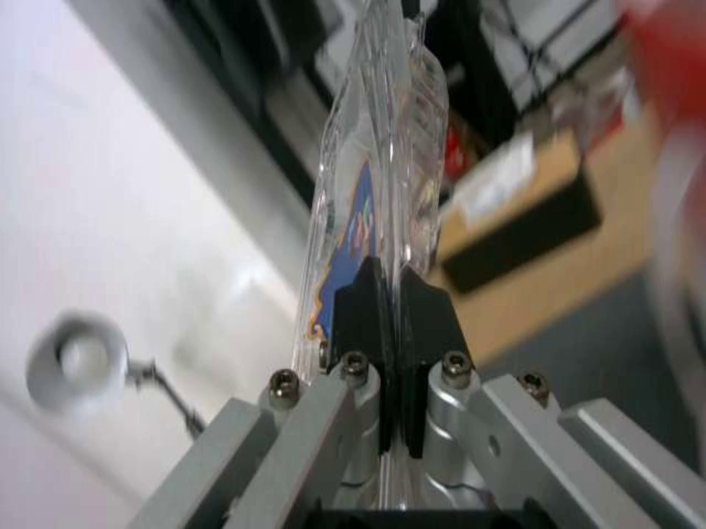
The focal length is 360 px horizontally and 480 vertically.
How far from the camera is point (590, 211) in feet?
1.681

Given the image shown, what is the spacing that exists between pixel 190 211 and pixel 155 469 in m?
0.741

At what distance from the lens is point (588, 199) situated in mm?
510

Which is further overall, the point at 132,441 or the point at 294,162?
the point at 132,441

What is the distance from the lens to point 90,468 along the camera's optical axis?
3.823ft

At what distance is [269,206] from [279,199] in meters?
0.052

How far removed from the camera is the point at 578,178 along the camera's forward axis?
502mm

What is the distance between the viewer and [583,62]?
2164 millimetres

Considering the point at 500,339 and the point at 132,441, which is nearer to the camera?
the point at 500,339

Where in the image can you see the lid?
(382,147)

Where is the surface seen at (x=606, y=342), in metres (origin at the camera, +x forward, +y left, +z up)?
(0.413, -0.297, -0.065)

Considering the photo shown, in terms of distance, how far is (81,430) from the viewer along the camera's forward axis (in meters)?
1.070

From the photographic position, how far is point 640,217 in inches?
18.84

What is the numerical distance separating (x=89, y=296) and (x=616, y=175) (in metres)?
1.129

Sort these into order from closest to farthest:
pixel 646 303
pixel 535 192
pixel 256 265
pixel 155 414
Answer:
pixel 646 303 < pixel 535 192 < pixel 256 265 < pixel 155 414

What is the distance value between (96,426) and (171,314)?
483mm

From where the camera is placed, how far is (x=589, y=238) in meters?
0.520

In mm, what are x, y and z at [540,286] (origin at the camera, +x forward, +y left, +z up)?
(535, -282, -20)
